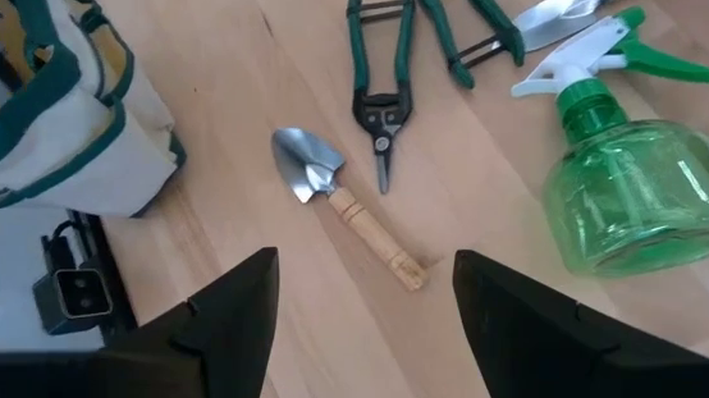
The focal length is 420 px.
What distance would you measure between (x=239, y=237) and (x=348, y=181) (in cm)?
10.3

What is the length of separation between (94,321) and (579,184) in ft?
1.207

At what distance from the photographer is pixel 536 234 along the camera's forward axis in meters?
0.288

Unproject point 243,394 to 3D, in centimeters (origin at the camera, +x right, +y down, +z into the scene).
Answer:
(-2.1, 3.6, 7.6)

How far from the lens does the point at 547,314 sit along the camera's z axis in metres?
0.072

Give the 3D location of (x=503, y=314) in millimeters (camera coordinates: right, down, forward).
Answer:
(29, 23, 83)

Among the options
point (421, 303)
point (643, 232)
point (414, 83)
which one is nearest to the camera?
point (643, 232)

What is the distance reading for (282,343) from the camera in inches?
12.51

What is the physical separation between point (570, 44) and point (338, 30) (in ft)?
0.579

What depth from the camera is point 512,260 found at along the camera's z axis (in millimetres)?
289

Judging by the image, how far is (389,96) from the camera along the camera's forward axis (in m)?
0.323

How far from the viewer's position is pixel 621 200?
21.9cm

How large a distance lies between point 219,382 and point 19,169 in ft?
0.900

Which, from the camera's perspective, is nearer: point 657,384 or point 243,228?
point 657,384

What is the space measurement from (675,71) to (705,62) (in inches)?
1.77

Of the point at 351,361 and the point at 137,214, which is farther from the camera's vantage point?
the point at 137,214

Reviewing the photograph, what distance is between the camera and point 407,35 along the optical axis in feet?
1.066

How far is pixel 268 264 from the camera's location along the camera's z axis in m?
0.092

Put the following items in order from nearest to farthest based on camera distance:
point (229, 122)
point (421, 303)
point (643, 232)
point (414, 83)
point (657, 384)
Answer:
1. point (657, 384)
2. point (643, 232)
3. point (421, 303)
4. point (414, 83)
5. point (229, 122)

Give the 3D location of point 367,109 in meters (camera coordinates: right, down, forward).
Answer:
(0.010, -0.070, 0.326)

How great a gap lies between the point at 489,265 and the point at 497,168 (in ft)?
0.727

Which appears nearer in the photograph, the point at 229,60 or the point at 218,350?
the point at 218,350

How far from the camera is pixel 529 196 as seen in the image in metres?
0.294
